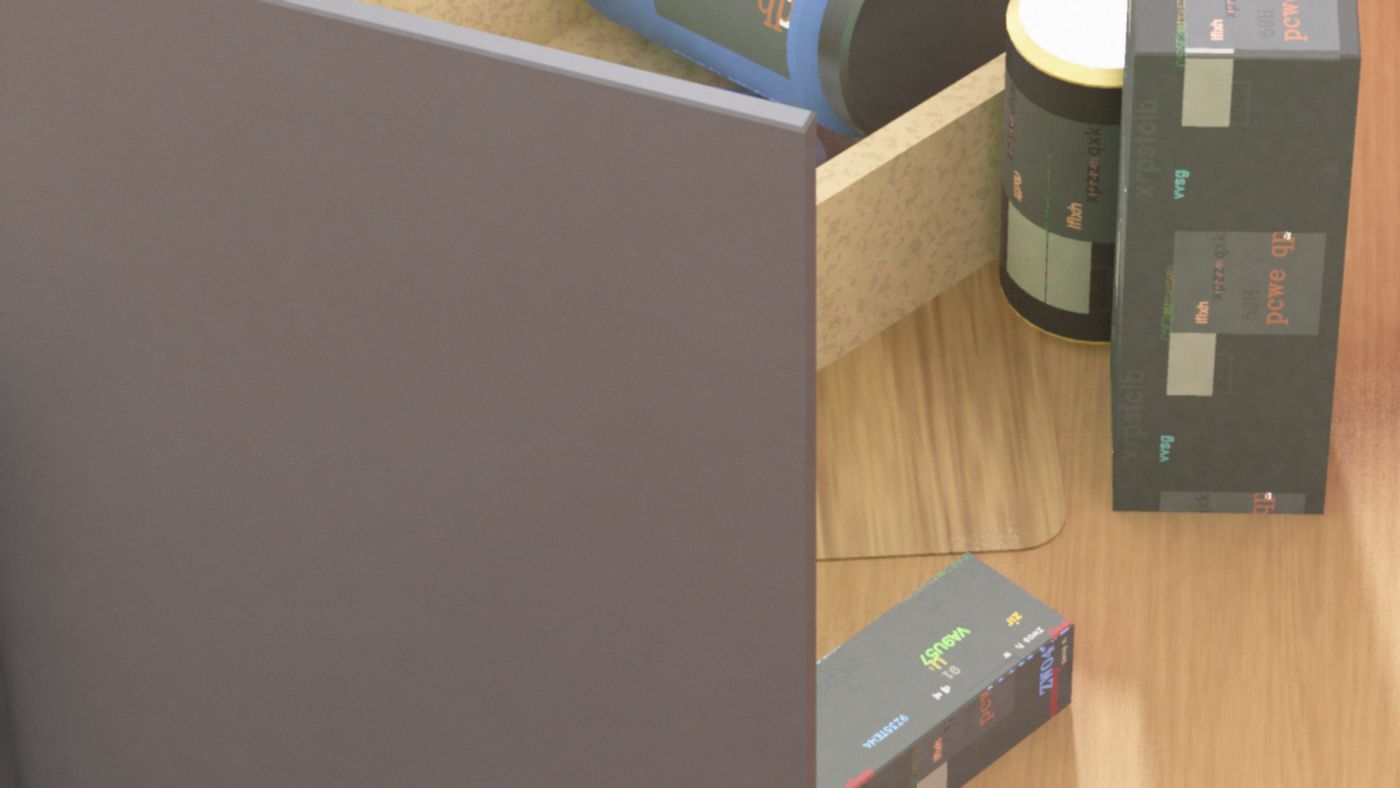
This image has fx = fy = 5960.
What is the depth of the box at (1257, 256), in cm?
190.0
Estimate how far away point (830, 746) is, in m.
1.82
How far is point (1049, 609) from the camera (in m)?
1.86
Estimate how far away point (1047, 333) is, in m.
2.00
